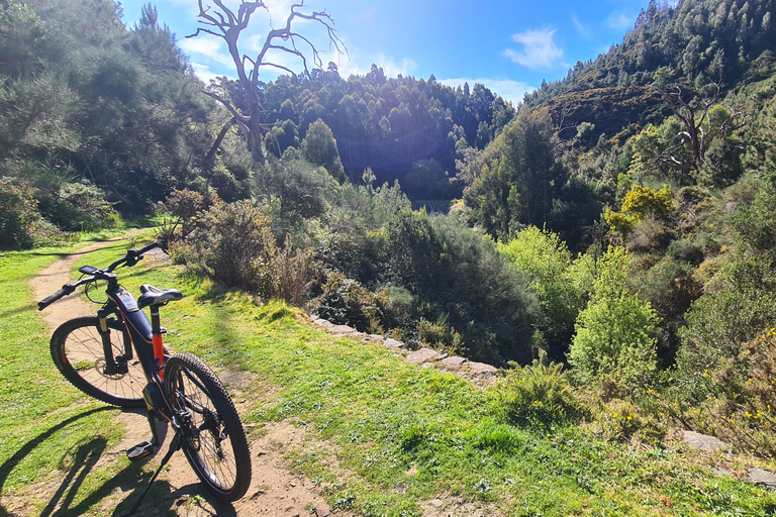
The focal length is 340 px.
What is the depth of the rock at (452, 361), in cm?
480.1
